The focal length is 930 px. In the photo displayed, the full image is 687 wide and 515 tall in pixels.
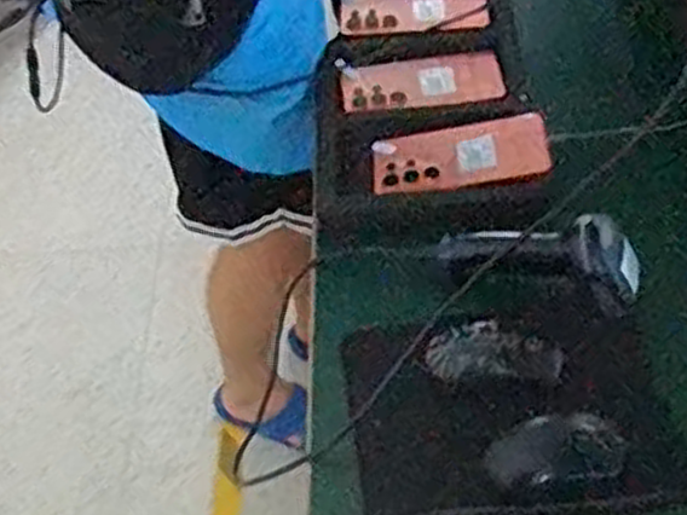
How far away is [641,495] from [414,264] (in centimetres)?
26.2

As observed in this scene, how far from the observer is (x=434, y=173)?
868 mm

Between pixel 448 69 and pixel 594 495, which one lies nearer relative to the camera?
pixel 594 495

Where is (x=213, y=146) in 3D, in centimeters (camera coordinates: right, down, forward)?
(-13.5, -11.6, 98.3)

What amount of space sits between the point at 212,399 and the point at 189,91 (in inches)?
28.98

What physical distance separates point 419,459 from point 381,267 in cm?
17.4

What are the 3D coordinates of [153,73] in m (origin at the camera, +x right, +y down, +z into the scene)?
(-0.186, -0.181, 0.927)

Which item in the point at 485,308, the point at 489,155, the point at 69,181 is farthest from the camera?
the point at 69,181

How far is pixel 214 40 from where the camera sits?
912 millimetres

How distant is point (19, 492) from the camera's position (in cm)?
147.2

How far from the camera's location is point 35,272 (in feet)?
5.615

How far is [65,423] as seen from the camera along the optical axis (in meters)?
1.542

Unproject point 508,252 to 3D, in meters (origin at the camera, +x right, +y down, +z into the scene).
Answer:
(0.139, -0.004, 0.776)

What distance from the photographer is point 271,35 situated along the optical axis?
35.51 inches

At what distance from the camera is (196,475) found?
1.462 m

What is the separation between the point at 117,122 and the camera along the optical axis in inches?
73.43

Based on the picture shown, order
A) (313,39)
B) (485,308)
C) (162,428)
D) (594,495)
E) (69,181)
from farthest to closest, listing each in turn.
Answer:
(69,181) > (162,428) > (313,39) > (485,308) > (594,495)

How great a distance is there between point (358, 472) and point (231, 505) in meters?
0.760

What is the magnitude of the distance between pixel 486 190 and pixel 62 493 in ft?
3.084

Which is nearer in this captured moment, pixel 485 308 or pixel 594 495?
pixel 594 495

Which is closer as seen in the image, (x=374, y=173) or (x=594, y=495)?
(x=594, y=495)

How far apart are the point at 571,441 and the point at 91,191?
1.302 meters

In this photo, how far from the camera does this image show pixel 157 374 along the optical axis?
5.189 ft
